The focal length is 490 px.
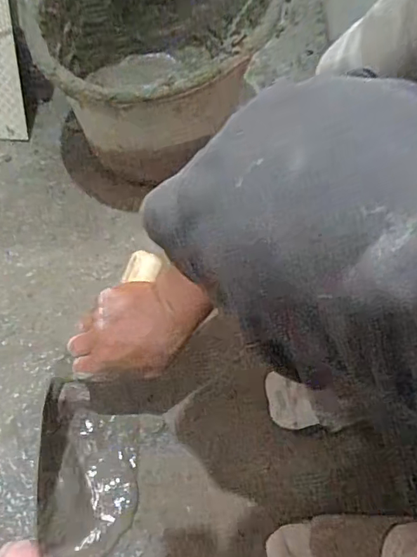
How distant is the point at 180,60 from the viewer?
77.1cm

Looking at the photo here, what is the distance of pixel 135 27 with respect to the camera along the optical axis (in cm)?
72.6

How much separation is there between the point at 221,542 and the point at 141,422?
157mm

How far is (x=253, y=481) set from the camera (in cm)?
53.1

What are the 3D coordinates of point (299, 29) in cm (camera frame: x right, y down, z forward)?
(13.5, -39.1, 91.4)

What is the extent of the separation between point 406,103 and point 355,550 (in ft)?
1.364

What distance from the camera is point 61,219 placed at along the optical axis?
680 millimetres

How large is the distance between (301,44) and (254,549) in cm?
76.9

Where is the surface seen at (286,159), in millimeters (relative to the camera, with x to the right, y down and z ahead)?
(26, -41, 200)

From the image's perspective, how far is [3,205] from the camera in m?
0.673

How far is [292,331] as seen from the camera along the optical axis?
220 mm

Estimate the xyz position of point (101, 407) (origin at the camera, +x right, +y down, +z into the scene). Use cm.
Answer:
(-12.8, 15.5, 54.8)

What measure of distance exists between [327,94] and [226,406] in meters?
0.417

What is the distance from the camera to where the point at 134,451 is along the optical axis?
0.530 meters

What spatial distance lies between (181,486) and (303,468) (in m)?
0.136

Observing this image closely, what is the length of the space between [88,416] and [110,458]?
0.055m

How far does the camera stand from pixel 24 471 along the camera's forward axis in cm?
50.0

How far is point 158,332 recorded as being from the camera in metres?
0.434
